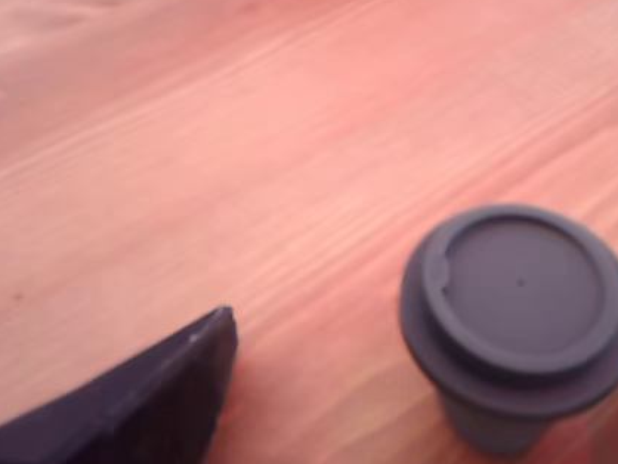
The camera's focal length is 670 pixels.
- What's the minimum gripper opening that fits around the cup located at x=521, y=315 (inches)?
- 1.3 in
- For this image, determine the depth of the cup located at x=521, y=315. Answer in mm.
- 96 mm
